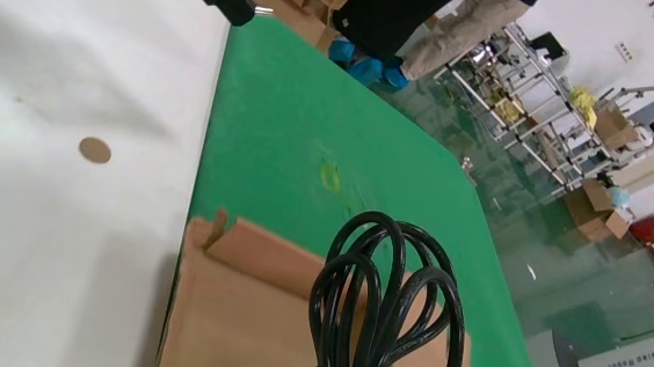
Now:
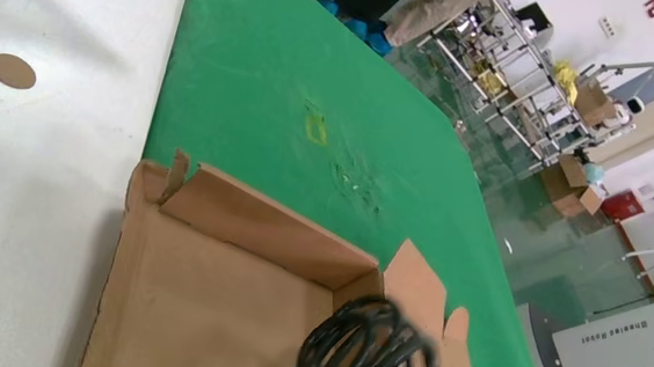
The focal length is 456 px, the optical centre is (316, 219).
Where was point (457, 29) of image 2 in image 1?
[473, 59]
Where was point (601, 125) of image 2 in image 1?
[624, 148]
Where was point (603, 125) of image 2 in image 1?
[626, 148]
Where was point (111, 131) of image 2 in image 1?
[166, 192]
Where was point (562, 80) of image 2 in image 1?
[581, 106]
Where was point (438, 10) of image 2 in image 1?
[452, 45]
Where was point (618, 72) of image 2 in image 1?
[639, 95]
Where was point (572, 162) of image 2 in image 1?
[595, 186]
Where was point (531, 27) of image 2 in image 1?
[546, 56]
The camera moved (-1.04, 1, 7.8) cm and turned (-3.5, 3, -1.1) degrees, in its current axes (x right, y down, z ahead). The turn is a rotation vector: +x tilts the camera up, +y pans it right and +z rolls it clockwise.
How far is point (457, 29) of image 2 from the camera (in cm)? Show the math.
Same point in image 1: (473, 59)
Lens distortion: small
With the camera's turn undone = (473, 59) rotated by (3.5, -3, 1.1) degrees = (453, 33)
Disparity in x = 453 − 457 = -4 px, too small to triangulate
Depth ≈ 419.8 cm
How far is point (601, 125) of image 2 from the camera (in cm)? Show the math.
Same point in image 1: (624, 148)
Lens distortion: small
With the camera's turn undone = (624, 148) rotated by (3.5, -3, 1.1) degrees = (595, 128)
Disparity in x = 595 − 601 = -6 px, too small to triangulate
Depth ≈ 468.2 cm
